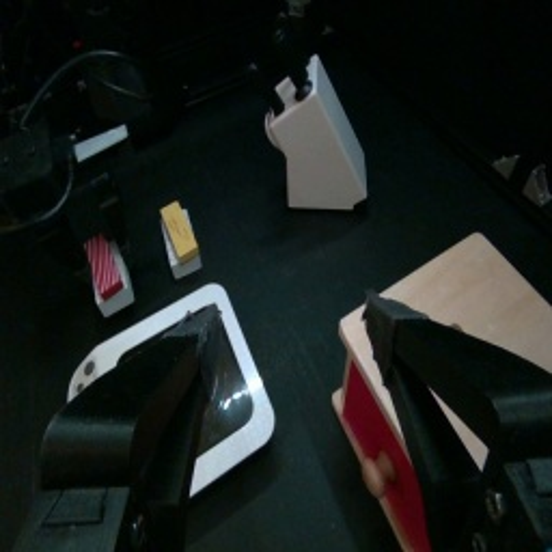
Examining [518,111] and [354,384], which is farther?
[518,111]

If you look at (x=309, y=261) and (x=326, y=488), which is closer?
(x=326, y=488)

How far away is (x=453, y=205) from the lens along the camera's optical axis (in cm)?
45.8

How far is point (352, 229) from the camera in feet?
1.474

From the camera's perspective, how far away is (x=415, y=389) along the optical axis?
118 millimetres

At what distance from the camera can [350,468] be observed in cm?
31.1

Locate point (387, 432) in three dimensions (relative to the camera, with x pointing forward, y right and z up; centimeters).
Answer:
(24.5, 8.0, -8.1)

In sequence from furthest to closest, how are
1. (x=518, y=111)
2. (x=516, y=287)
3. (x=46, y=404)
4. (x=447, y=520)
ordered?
(x=518, y=111) → (x=46, y=404) → (x=516, y=287) → (x=447, y=520)

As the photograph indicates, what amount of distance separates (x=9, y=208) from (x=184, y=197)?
9.08 inches

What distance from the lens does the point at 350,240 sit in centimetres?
44.1

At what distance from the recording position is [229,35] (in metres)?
0.712

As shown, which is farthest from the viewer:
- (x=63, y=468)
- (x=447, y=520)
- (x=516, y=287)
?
(x=516, y=287)

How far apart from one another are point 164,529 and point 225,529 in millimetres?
226

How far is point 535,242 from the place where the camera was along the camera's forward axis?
0.419 meters

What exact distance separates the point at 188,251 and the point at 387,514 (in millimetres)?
297

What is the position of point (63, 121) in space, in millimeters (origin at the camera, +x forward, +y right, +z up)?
(625, -396, 226)

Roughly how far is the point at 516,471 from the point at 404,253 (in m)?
0.376

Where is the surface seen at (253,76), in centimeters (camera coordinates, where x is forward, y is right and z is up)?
(38.1, -2.6, 17.5)

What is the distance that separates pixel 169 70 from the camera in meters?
0.619

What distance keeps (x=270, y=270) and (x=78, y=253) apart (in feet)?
0.714

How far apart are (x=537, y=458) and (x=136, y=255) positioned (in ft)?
1.503

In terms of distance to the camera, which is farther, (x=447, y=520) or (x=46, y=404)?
(x=46, y=404)

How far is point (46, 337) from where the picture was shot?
0.404 metres
